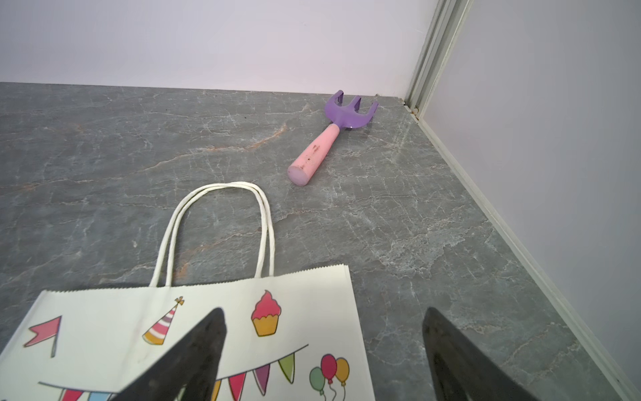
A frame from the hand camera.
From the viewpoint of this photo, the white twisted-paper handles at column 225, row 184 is 24 cm away.
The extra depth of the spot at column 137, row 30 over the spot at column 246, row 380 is 19 cm.
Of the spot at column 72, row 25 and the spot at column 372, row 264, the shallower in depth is the spot at column 372, row 264.
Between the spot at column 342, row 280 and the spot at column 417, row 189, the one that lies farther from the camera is the spot at column 417, row 189.
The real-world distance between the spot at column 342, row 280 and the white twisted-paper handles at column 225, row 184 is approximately 15 cm.
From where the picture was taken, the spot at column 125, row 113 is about 32 cm away.
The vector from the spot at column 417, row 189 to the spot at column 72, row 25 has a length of 52 cm.
